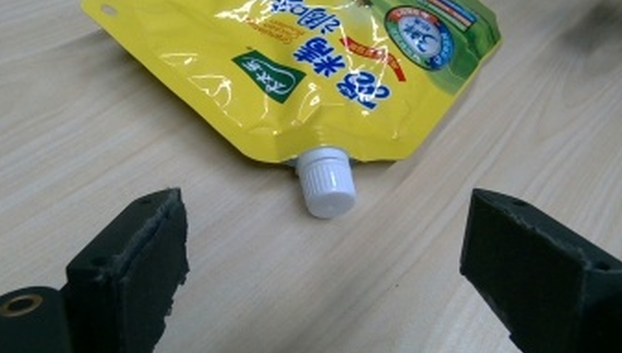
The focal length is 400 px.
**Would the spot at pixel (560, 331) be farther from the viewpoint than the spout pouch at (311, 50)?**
no

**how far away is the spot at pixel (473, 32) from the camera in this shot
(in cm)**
23.7 cm

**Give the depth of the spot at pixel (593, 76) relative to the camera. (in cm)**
26.4 cm

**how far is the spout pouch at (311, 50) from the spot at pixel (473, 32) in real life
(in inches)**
4.1 in

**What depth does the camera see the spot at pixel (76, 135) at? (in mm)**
164 mm

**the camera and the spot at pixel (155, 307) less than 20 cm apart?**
yes

